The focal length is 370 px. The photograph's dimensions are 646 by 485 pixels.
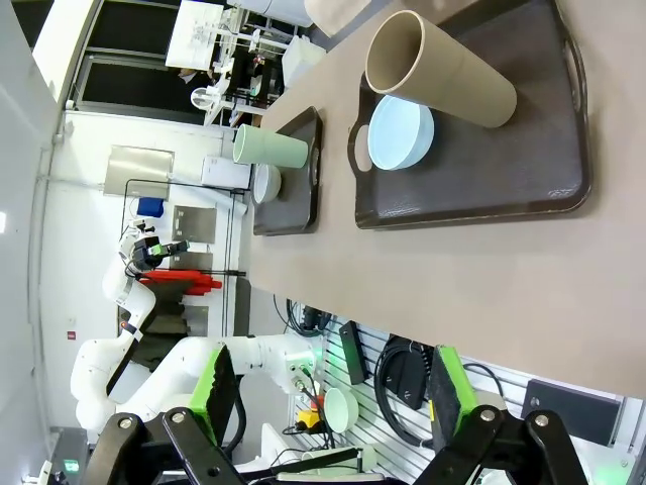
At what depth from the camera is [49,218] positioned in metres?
3.42

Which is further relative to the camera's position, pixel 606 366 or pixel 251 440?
pixel 251 440

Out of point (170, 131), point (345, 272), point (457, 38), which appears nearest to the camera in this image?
point (457, 38)

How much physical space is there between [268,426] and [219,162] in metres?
3.50

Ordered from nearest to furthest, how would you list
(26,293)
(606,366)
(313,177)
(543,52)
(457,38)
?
(606,366)
(543,52)
(457,38)
(313,177)
(26,293)

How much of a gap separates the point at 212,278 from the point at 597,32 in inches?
174.57

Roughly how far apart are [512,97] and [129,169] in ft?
14.32

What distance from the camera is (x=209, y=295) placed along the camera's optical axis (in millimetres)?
4402

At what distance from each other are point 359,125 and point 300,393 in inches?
30.05

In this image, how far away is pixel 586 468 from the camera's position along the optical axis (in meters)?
0.34

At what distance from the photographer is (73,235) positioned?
11.723ft

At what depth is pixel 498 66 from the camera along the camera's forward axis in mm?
372

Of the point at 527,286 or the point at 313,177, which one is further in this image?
the point at 313,177

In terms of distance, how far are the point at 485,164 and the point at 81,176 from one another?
4486 mm

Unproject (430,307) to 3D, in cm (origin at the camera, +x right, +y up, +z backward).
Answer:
(13.7, -7.5, -47.2)

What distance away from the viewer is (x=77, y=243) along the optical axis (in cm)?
360.5

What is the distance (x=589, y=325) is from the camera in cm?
27.7

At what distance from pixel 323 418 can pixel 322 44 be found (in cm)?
289.2

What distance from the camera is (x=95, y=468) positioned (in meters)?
0.07

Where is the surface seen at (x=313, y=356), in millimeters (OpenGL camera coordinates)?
(-41, -298, -1014)

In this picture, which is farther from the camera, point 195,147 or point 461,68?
point 195,147

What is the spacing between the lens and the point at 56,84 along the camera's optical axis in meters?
3.02

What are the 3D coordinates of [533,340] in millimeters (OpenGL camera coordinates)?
(214, -92, -333)
